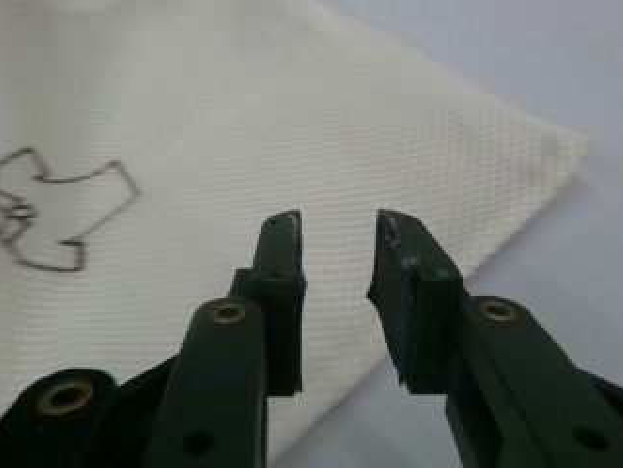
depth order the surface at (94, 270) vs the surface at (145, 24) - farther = surface at (145, 24)
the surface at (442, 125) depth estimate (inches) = 7.9
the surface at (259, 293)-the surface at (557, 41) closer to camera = surface at (259, 293)
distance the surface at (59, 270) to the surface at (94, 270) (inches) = 0.7
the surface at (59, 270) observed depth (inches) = 7.8
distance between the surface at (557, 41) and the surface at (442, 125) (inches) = 3.0
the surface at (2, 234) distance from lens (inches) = 8.0
